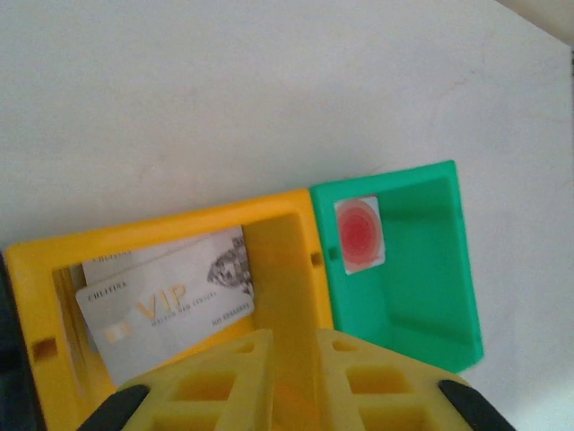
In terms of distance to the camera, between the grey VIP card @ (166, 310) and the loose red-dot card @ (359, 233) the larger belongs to the loose red-dot card.
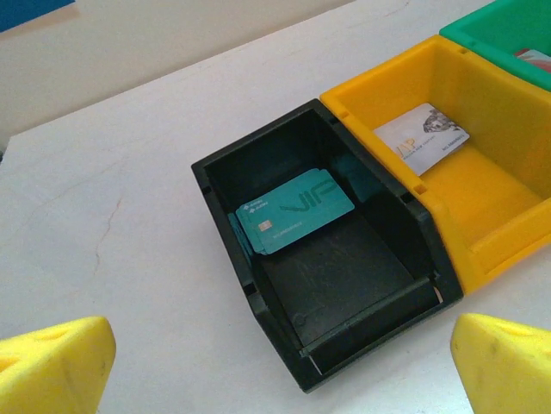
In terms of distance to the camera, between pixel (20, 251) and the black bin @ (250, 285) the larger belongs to pixel (20, 251).
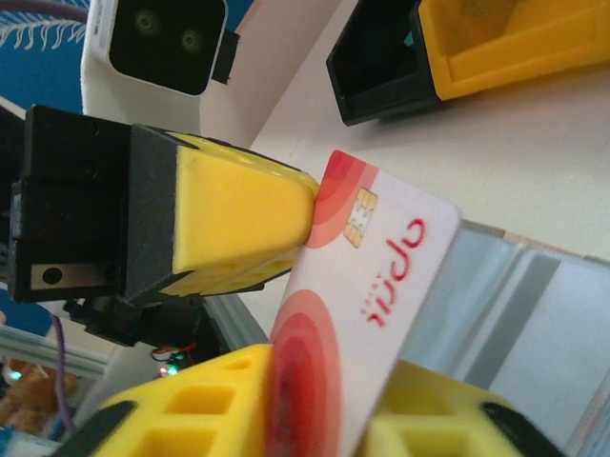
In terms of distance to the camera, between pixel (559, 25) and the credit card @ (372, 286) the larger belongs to pixel (559, 25).
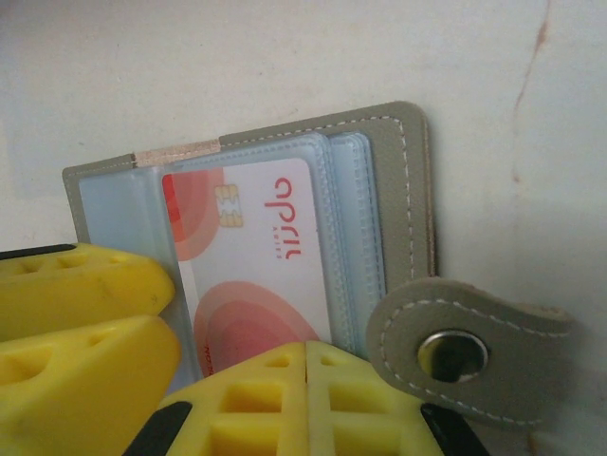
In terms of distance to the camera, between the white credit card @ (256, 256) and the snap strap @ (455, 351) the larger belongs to the white credit card.
